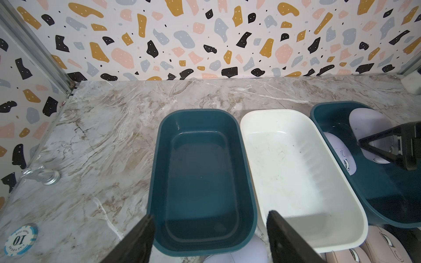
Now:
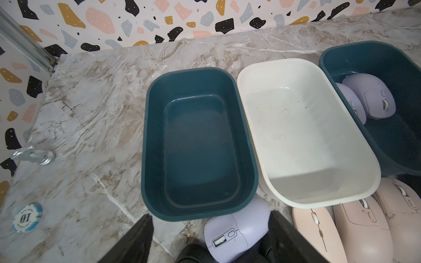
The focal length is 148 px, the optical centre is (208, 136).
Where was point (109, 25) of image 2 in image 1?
[130, 62]
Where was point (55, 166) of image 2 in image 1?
[59, 186]
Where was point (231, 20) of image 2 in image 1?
[236, 68]
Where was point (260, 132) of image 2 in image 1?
[259, 171]
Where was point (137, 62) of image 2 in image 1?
[150, 95]
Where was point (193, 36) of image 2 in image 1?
[202, 77]
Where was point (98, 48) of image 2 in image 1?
[116, 79]
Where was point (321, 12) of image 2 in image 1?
[311, 69]
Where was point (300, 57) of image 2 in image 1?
[294, 105]
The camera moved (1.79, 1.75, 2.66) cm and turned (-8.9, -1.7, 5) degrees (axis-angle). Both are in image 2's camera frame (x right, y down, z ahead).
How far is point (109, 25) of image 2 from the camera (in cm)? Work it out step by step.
In image 1: (130, 62)
Lens distortion: small, but non-square pixels can throw off triangulation
Depth by eye ≈ 38.7 cm
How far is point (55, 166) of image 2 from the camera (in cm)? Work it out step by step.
In image 1: (59, 186)
Lens distortion: small
Without the rotation = (59, 186) rotated by (8.9, 1.7, -5) degrees = (77, 172)
Shift in x = 77 − 55 = 22 px
Pixels from centre = 77 − 208 = -131 px
Depth = (focal length × move right − pixels from centre × move ahead) ÷ shift = (148 × 1.79 − (-131) × 2.66) ÷ 22 = (264.92 − (-348.46)) ÷ 22 = 613.38 ÷ 22 = 27.9 cm
